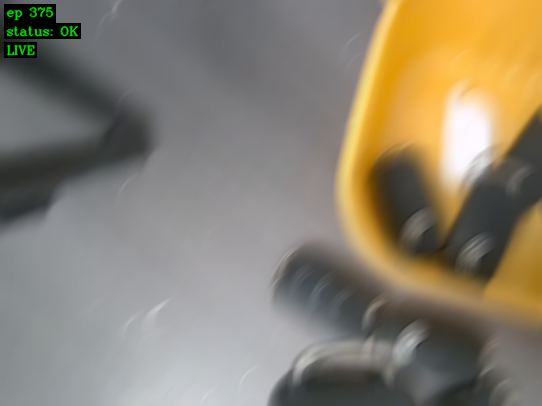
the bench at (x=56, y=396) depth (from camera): 27.2 centimeters
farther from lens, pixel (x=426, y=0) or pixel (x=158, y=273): Pixel (x=158, y=273)
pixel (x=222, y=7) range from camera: 31.4 centimeters
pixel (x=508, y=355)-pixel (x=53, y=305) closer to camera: Pixel (x=508, y=355)
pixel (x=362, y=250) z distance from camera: 24.8 centimeters
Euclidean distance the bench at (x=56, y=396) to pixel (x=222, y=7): 26.5 centimeters
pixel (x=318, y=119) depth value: 27.7 centimeters
